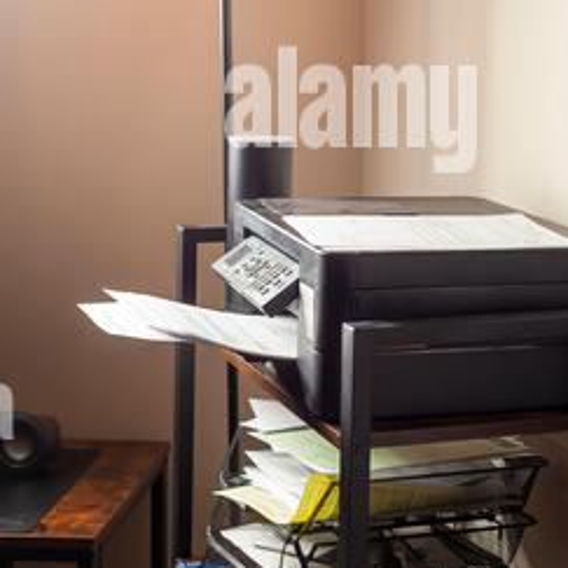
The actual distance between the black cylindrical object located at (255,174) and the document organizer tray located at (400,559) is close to 2 ft.
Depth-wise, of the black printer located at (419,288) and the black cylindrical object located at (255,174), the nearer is the black printer.
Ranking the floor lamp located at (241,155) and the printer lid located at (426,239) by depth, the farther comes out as the floor lamp.
